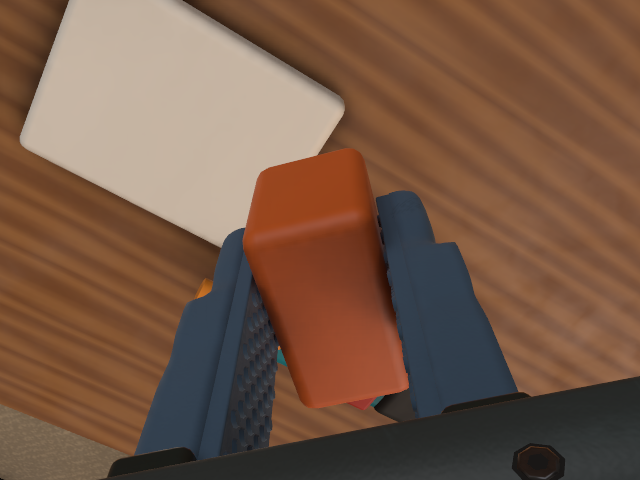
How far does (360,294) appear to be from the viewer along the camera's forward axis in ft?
0.408

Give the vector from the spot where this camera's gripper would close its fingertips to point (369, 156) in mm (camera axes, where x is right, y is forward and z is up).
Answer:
(25, 177, 47)

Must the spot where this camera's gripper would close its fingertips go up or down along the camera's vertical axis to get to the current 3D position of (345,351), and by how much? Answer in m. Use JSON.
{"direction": "down", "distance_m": 0.024}

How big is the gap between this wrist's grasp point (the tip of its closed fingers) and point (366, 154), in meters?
0.185

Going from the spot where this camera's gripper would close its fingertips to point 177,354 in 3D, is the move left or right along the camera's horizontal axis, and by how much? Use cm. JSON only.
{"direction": "left", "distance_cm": 2.8}

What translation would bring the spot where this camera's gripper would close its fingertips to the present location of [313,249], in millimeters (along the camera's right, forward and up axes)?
(-3, -33, -1)

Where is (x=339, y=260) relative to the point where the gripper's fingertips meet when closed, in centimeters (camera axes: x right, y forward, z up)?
(0.2, -3.2, -0.3)

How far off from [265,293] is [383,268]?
25 mm

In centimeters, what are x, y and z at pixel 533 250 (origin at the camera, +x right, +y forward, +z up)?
(12.8, 35.8, -0.6)

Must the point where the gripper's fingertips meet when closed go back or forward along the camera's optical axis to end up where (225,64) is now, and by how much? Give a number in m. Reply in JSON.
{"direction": "forward", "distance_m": 0.136}

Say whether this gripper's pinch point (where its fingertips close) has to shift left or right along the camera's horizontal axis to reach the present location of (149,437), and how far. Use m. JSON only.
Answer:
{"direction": "left", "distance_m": 0.028}

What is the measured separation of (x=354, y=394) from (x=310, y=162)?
0.056m

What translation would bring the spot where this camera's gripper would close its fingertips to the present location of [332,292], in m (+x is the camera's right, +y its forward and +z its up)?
(0.001, -0.028, -0.010)

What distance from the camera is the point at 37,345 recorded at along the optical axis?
0.404 meters

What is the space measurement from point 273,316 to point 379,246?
0.090 feet

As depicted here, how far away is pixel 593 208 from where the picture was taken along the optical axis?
1.125ft

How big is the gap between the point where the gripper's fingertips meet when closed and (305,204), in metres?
0.030

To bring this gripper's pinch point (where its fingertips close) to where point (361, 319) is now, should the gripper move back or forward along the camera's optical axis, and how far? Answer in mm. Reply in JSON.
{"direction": "back", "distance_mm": 25}

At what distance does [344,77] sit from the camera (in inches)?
12.14

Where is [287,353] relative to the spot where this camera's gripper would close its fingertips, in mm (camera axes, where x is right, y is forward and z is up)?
(-9, -20, -24)
